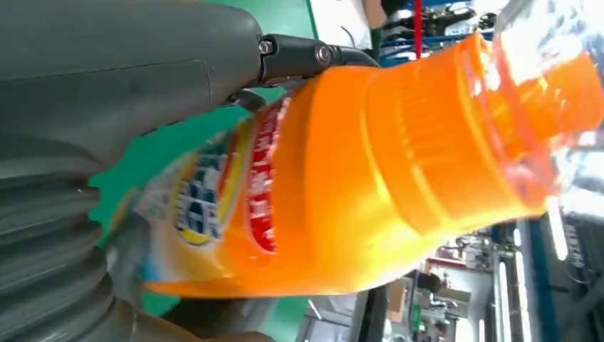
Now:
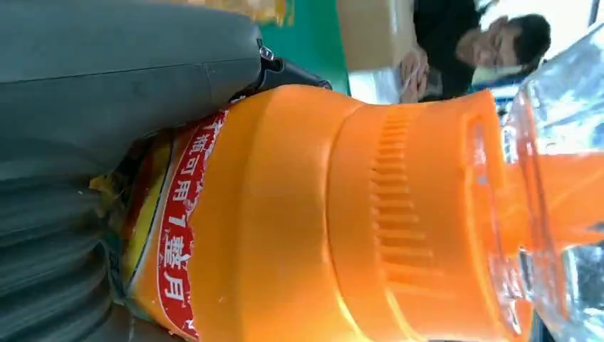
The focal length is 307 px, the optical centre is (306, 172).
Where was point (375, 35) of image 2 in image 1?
out of view
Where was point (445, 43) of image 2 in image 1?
out of view
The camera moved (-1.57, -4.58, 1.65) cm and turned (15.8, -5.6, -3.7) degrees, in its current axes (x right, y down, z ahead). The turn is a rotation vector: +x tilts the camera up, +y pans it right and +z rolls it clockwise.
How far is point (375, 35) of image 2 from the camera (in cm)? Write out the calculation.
Match in image 1: out of view, so can't triangulate
Depth by eye ≈ 66.1 cm
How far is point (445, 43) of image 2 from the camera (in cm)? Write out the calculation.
Match in image 1: out of view, so can't triangulate
Depth by eye ≈ 117.6 cm
